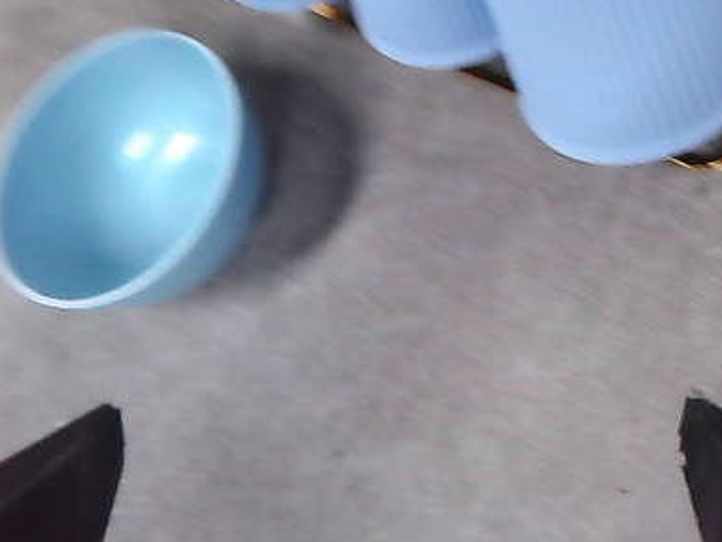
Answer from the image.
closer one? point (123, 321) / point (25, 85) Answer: point (123, 321)
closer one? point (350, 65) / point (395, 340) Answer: point (395, 340)
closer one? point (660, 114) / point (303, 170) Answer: point (660, 114)
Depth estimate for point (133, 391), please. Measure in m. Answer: 0.376
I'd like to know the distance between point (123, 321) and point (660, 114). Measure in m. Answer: 0.253
